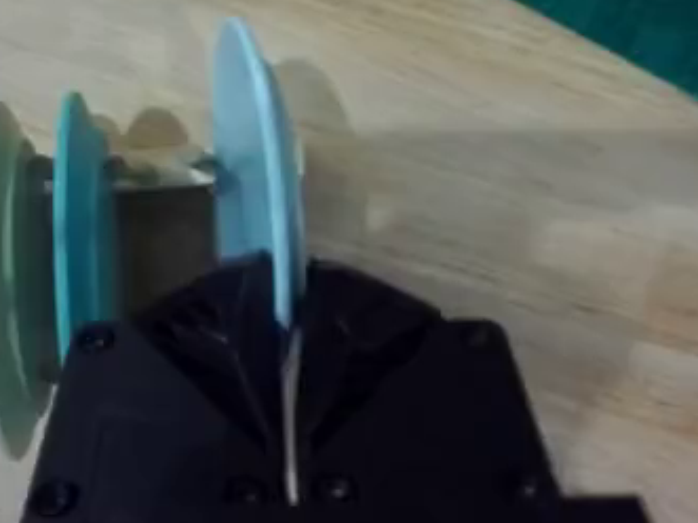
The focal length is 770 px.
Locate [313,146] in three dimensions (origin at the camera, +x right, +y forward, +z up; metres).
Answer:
(-0.015, 0.312, 0.047)

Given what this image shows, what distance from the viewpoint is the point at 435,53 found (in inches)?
12.37

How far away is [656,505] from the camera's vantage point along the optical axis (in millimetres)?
330

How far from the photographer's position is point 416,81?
31.4cm

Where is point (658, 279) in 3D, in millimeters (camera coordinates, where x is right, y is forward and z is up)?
(125, 326, -7)

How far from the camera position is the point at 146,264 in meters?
0.308

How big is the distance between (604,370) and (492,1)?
15.7cm

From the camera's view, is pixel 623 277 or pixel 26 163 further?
pixel 623 277

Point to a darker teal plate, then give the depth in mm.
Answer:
(81,249), 216 mm

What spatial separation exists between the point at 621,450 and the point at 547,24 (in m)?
0.175

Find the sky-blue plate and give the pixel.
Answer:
(254, 155)

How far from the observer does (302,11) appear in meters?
0.309

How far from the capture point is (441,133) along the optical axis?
1.037ft

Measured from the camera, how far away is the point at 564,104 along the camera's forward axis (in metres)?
0.319

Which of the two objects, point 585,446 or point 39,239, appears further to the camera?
point 585,446

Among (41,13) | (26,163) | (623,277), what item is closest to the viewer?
(26,163)

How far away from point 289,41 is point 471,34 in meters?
0.074

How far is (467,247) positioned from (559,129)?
0.061 meters

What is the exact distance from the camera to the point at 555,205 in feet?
1.053
